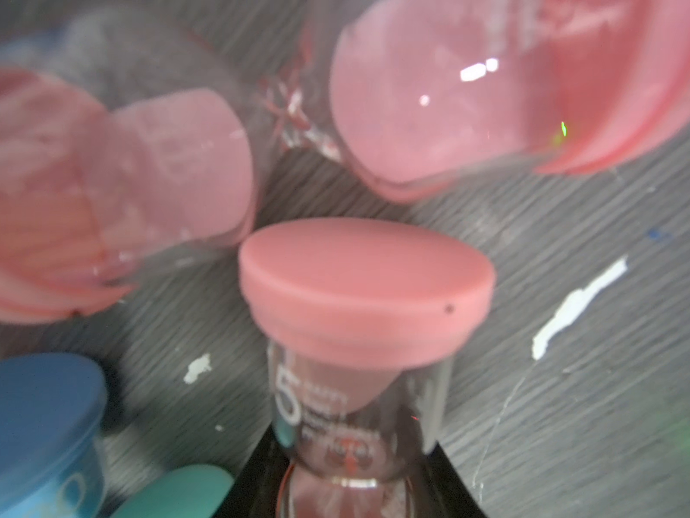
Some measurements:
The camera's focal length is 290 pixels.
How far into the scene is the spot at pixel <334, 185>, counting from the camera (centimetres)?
~6.9 cm
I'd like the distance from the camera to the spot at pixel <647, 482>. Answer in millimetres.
~98 mm
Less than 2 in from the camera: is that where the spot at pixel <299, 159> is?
No
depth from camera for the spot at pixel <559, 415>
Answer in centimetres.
~9.0 cm
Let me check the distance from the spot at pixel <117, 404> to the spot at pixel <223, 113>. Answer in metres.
~0.093 m
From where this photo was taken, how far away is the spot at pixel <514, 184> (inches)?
~2.6 in
